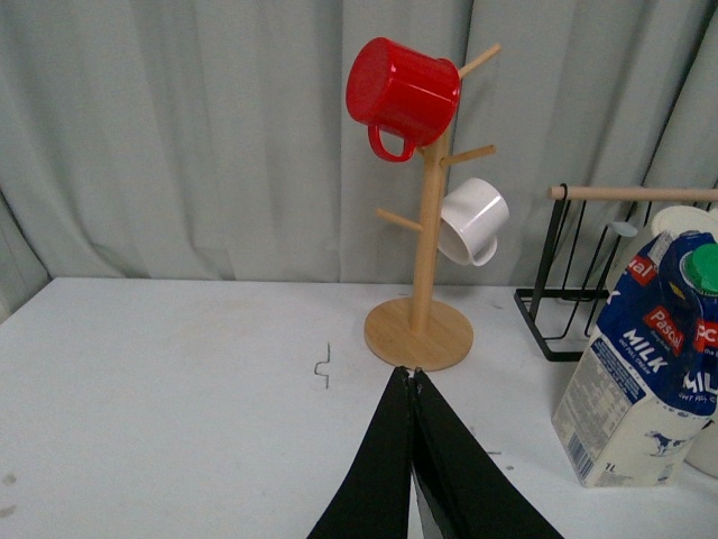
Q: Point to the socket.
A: I don't see the socket anywhere in the frame.
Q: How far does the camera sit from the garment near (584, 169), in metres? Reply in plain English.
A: No garment in view, so I can't say.
